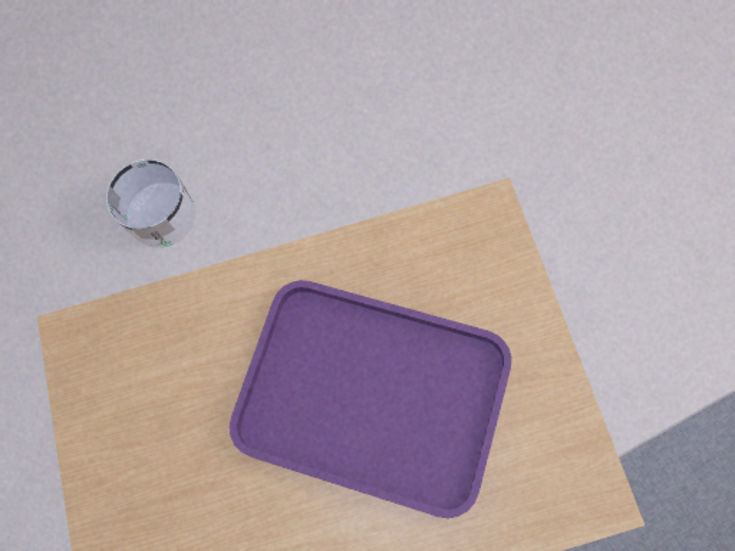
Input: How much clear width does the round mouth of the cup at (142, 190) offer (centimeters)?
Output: Approx. 7.6cm.
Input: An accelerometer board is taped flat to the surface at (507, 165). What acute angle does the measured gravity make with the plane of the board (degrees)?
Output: Approx. 90 degrees.
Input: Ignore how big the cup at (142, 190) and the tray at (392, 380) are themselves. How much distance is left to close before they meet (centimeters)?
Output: Approx. 12.9cm.
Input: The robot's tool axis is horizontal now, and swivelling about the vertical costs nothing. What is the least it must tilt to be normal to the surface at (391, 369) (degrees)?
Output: Approx. 90 degrees.
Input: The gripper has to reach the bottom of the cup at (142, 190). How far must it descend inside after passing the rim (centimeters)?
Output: Approx. 5.2cm.
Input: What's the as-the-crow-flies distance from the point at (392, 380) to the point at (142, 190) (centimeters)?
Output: Approx. 35.1cm.
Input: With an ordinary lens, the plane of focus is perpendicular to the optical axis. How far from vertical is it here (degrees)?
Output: Approx. 71 degrees.
